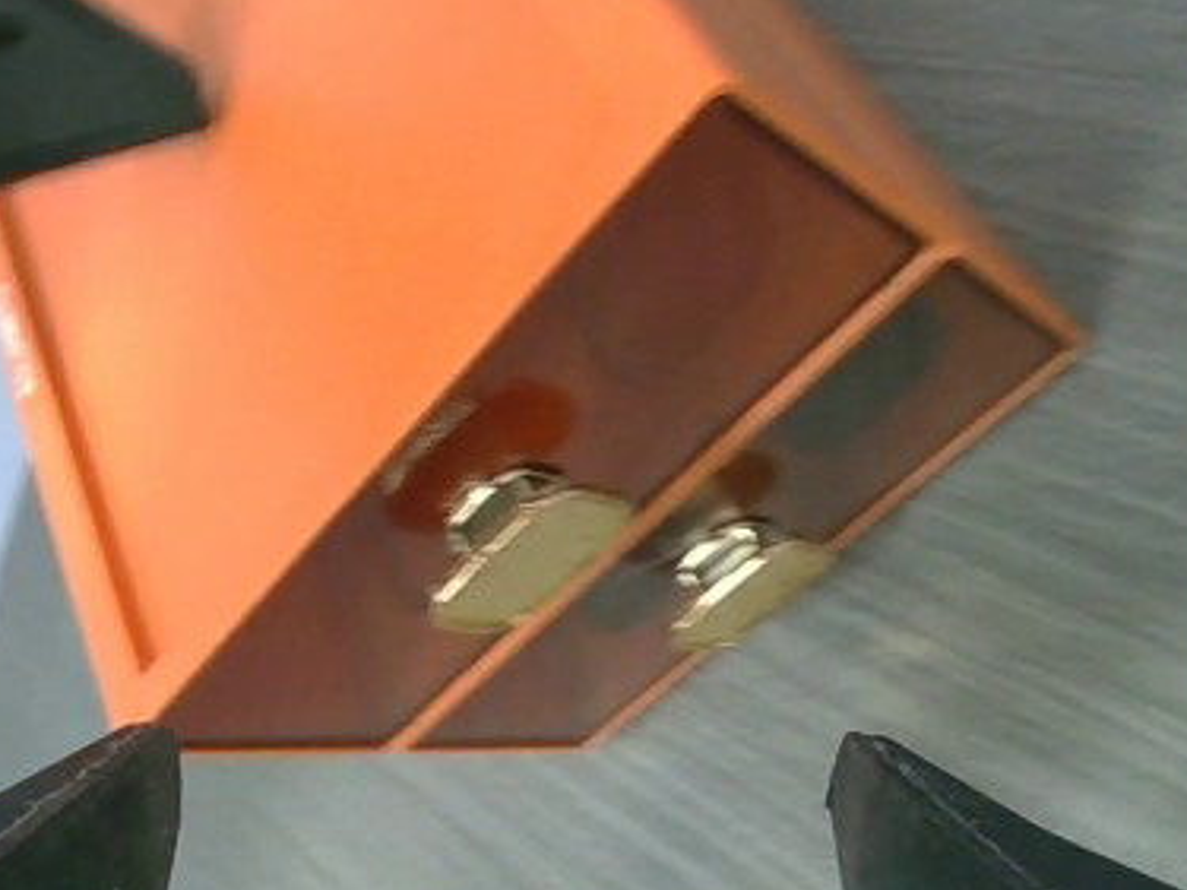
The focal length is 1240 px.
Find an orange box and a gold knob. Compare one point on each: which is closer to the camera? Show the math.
Orange box: at (466, 381), depth ≈ 18.5 cm
Gold knob: at (530, 530), depth ≈ 20.7 cm
Depths: 18.5 < 20.7
Closer to the camera: orange box
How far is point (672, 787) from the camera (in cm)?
32.6
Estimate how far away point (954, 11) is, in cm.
28.9
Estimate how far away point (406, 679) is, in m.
0.262
